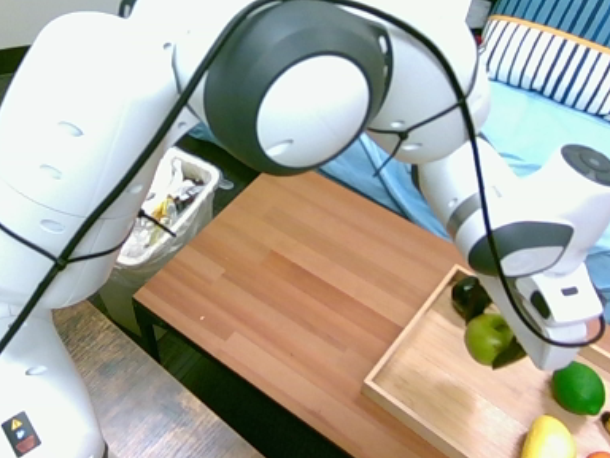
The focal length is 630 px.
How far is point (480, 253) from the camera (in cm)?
64.0
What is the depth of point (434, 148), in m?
0.495
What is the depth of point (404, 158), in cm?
51.8
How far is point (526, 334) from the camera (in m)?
0.759
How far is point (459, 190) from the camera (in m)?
0.669
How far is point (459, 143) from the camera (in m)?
0.498
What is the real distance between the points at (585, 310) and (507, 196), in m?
0.176
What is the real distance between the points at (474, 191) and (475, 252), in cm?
6.4
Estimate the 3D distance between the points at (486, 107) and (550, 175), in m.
0.198
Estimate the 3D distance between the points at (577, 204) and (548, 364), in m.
0.211
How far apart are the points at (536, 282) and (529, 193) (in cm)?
13.1
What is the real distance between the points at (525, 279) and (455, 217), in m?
0.133
